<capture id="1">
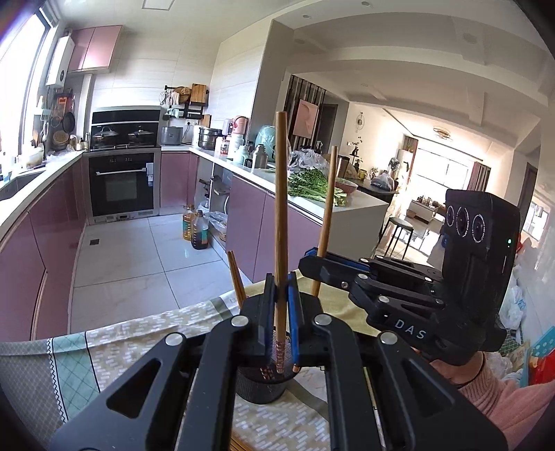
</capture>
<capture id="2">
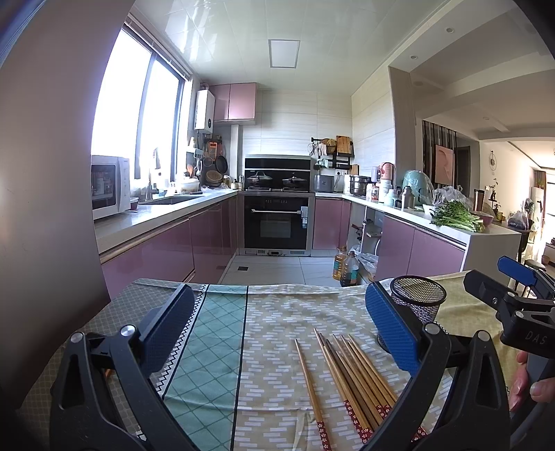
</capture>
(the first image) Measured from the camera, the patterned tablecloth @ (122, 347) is 23 centimeters away.
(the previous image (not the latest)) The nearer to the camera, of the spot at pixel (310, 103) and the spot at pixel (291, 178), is the spot at pixel (291, 178).
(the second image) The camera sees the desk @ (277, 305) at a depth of 37 centimeters.
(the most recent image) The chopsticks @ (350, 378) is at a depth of 20 centimeters.
